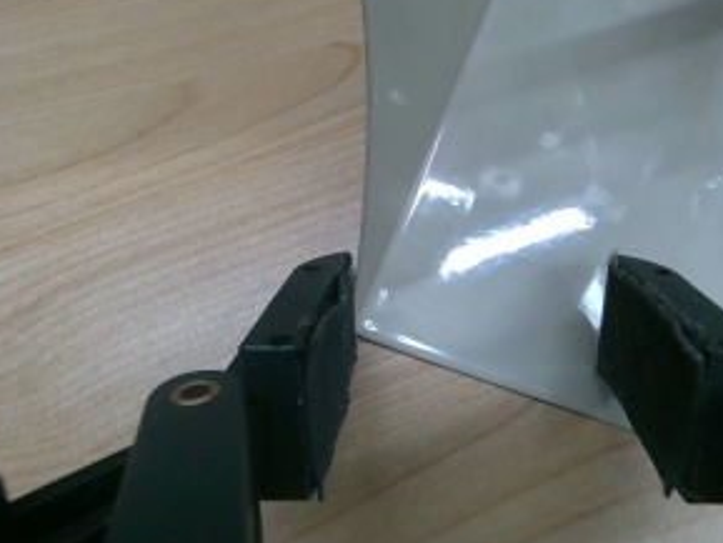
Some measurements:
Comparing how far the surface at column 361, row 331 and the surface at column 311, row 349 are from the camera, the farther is the surface at column 361, row 331.
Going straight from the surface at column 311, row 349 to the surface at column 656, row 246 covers 7 centimeters.
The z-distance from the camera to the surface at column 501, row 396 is 10 centimeters.
